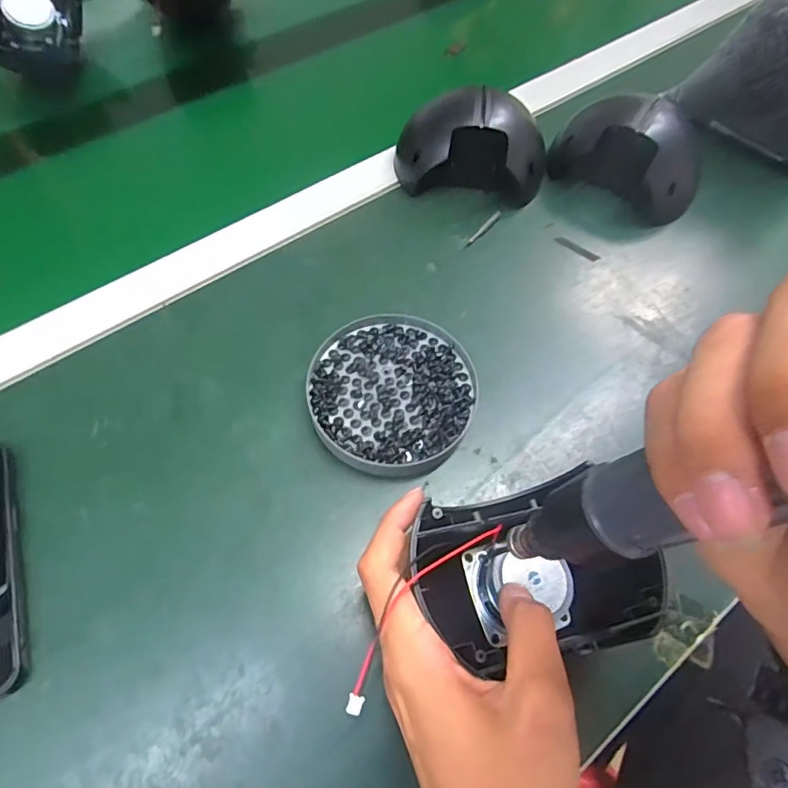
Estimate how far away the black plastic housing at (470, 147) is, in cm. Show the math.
Edge pixels: (394, 152), (546, 152)
Actual size: about 12.8 cm
Apparent size = 546 - 394 = 152 px
Focal length: about 530 px
Depth = focal length * actual size / apparent size = 530 * 12.8 / 152 = 44.6 cm
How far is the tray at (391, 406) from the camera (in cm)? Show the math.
Edge pixels: (305, 396), (478, 396)
Actual size: about 12.0 cm
Apparent size = 478 - 305 = 173 px
Depth = focal length * actual size / apparent size = 530 * 12.0 / 173 = 36.8 cm
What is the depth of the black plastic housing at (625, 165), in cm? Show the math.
Edge pixels: (546, 160), (702, 160)
Actual size: about 13.5 cm
Apparent size = 702 - 546 = 156 px
Depth = focal length * actual size / apparent size = 530 * 13.5 / 156 = 45.9 cm
